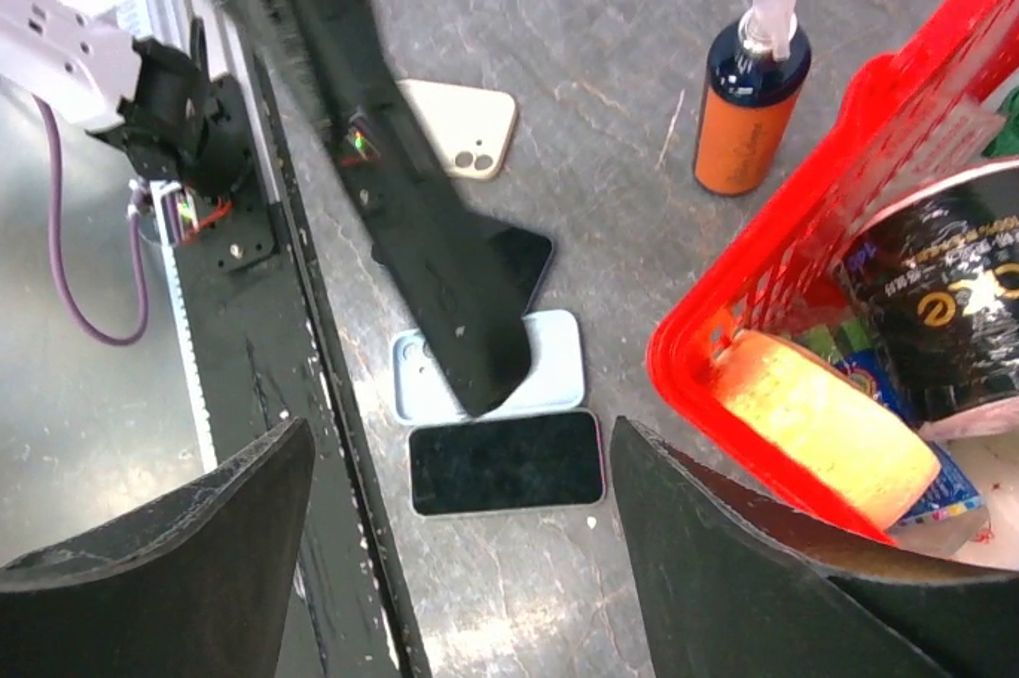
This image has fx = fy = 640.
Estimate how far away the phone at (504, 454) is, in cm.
47.6
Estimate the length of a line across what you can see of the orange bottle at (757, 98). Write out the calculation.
Real span ≈ 5.4 cm
Edges: (705, 78), (791, 111)
Apparent span = sqrt((791 - 705)^2 + (111 - 78)^2) = 92 px
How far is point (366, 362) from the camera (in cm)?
53.5
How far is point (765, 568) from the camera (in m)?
0.07
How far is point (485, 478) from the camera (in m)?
0.48
